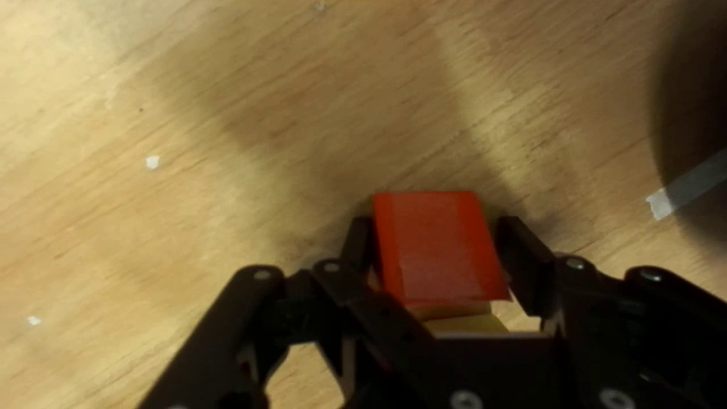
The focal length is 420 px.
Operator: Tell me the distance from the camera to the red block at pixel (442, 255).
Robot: 0.140 meters
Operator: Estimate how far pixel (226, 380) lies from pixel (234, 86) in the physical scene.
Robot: 0.096 meters
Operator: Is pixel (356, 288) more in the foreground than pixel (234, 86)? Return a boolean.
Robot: true
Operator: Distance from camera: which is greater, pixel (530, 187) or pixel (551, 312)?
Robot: pixel (530, 187)
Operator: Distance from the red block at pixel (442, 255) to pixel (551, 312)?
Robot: 0.037 meters
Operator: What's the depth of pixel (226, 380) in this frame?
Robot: 0.080 meters
